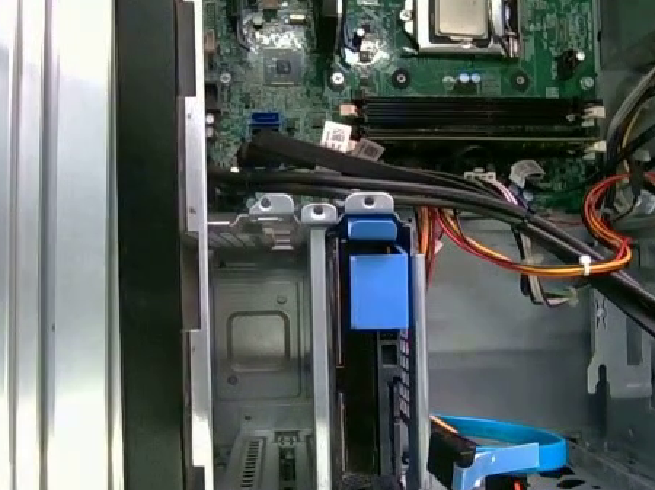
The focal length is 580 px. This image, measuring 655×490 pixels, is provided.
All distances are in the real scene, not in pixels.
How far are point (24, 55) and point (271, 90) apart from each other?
0.153 meters

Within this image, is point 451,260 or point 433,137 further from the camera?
point 451,260

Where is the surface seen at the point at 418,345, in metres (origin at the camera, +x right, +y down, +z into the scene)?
(0.033, 0.037, 0.209)

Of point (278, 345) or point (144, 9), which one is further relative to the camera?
point (278, 345)

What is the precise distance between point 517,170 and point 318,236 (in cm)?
18.3

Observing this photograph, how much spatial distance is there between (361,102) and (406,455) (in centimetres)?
20.4

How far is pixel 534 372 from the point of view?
0.364m

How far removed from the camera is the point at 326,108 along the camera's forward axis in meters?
0.348

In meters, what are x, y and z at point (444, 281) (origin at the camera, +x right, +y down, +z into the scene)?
(0.074, 0.023, 0.363)

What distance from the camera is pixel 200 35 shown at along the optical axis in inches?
7.69

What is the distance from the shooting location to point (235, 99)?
34.4cm

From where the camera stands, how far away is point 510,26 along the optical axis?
356mm

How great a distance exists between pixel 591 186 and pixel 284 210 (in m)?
0.236

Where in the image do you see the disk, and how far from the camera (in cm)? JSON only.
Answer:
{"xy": [376, 396], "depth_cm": 20.4}

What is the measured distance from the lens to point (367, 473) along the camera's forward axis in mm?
202

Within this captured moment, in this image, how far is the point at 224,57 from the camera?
0.346 meters

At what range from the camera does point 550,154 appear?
1.143ft

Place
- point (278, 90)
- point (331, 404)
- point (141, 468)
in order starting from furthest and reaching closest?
point (278, 90), point (331, 404), point (141, 468)
